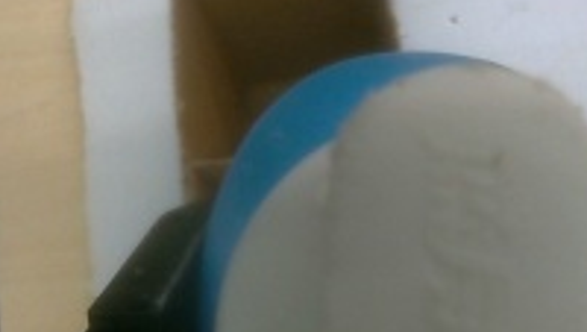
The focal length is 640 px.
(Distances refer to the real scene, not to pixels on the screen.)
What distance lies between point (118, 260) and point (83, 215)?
0.161 ft

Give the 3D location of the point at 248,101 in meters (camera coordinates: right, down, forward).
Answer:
(-0.030, -0.043, 0.444)

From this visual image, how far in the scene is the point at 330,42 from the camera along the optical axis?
0.402m

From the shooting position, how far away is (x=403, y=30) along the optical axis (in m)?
0.451

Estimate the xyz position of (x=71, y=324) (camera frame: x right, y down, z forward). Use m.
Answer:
(-0.157, 0.114, 0.457)

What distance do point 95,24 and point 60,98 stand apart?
6.1 cm

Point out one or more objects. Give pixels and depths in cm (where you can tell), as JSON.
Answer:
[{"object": "white cap", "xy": [450, 324]}, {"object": "box", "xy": [283, 27], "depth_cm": 38.1}]

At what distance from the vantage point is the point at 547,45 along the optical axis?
0.433 metres

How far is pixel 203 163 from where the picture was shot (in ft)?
0.917

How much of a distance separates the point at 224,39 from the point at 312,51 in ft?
0.195

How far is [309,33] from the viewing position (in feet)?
1.278

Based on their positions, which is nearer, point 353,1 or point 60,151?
point 353,1

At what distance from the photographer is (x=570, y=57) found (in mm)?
429

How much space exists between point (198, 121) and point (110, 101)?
0.624 ft

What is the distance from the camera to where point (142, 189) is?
1.500 feet

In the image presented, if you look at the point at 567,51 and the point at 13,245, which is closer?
the point at 567,51

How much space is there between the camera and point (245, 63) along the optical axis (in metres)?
0.417

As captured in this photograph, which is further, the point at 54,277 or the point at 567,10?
the point at 54,277
